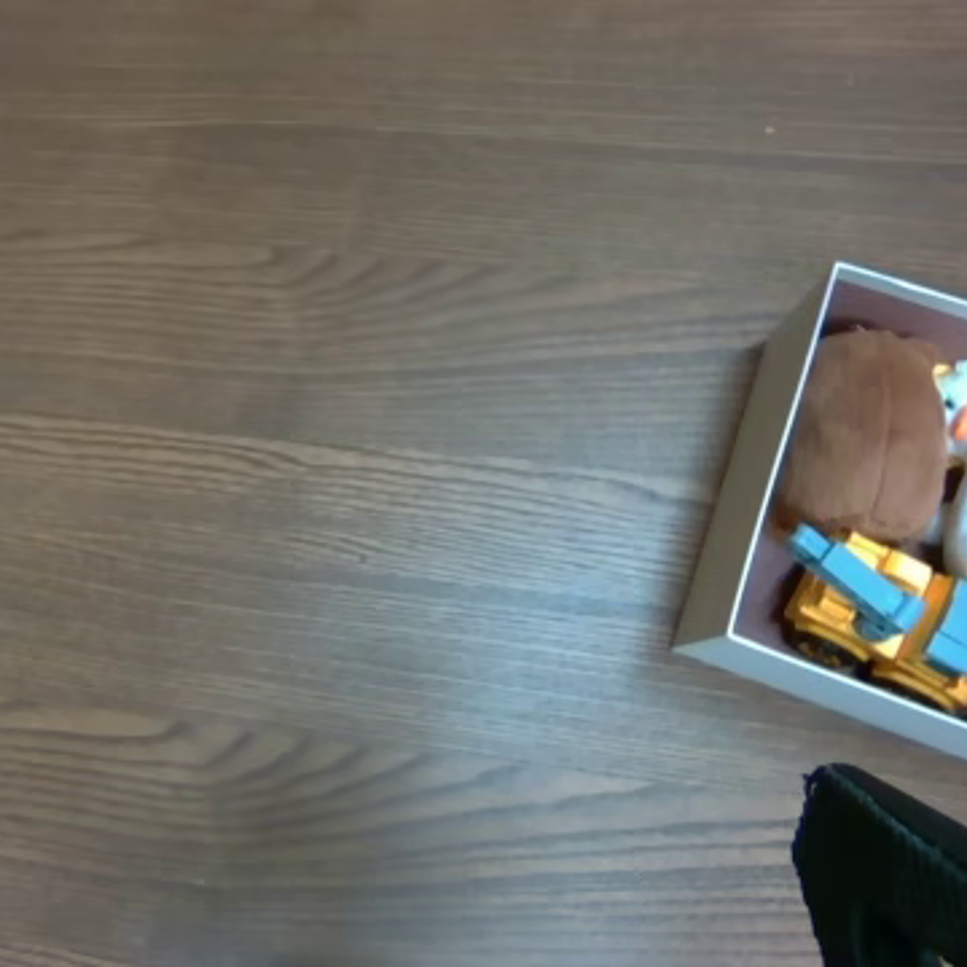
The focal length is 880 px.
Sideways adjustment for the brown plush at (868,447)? 22.2 centimetres right.
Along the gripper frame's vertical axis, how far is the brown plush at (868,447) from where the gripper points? 8.6 centimetres down.
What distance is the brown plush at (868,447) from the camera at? Approx. 39.6 centimetres.
